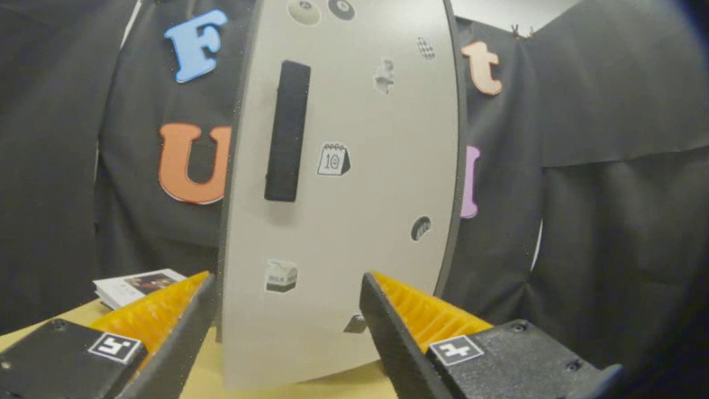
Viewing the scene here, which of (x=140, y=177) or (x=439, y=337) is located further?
(x=140, y=177)

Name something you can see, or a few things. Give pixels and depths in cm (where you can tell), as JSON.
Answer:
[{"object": "shoe cabinet door", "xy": [340, 196]}, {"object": "booklet", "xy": [134, 285], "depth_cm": 47.6}, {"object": "dark vertical handle", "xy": [286, 130]}]

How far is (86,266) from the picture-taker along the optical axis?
73.4 centimetres

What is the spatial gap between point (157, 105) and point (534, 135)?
59.57 inches

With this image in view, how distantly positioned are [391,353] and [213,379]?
565 mm

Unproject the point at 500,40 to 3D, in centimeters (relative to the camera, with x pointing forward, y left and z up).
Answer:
(109.7, -76.1, 81.5)

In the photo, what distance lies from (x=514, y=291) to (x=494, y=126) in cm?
79.6

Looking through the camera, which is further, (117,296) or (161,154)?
(161,154)

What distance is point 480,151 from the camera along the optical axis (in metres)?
1.07

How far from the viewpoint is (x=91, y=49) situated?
0.59 m

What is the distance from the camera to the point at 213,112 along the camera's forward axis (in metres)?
0.84

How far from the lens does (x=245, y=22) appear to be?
0.83m

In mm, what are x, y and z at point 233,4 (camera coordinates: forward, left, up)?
(820, 416, 852)

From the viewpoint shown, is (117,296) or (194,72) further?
(194,72)

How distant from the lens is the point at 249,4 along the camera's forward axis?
83.1cm

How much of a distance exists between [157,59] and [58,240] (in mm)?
854

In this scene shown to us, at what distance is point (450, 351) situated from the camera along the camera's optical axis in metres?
0.08

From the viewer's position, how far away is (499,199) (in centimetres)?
110.0
